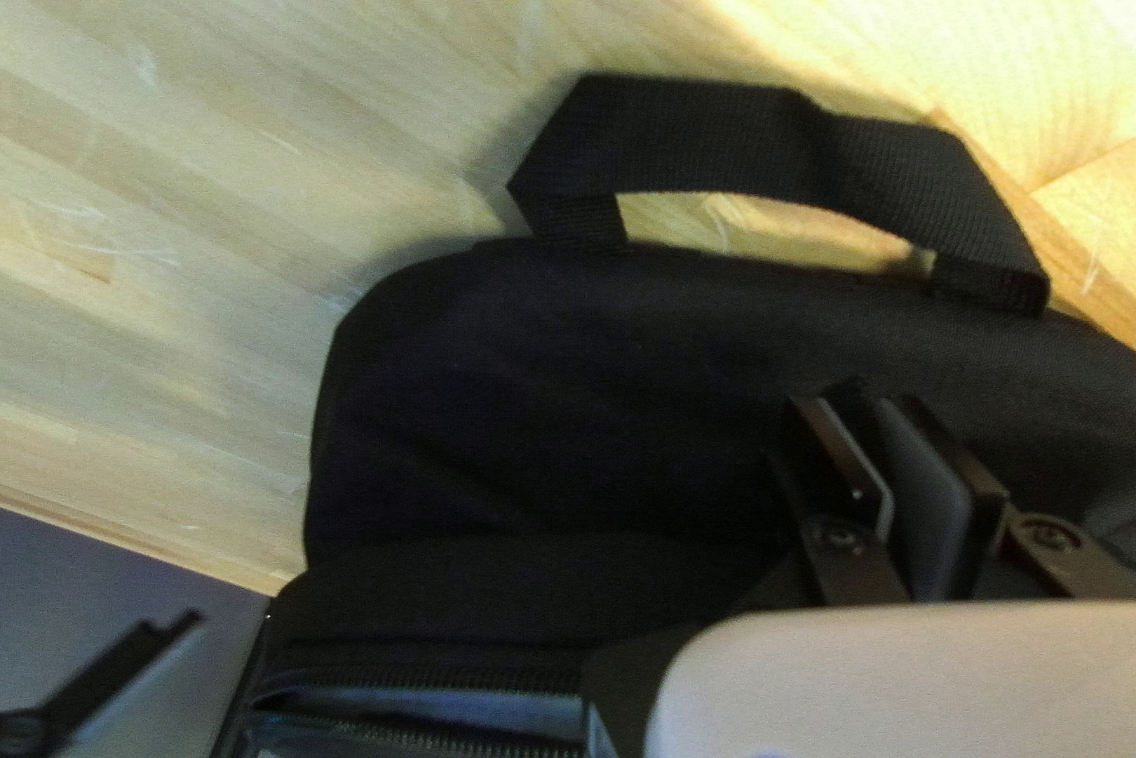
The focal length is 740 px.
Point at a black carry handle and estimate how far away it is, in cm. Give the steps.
Position in the image: (641, 135)
Opposite edges: (530, 148), (1012, 217)
Size in pixels = sqrt((1012 - 530)**2 + (217 - 148)**2) = 487 px
Real size ~ 10.4 cm
Distance = focal length * real size / size in pixels = 740 * 10.4 / 487 = 15.8 cm
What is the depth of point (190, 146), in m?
0.20
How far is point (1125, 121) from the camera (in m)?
0.15
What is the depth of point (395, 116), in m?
0.18
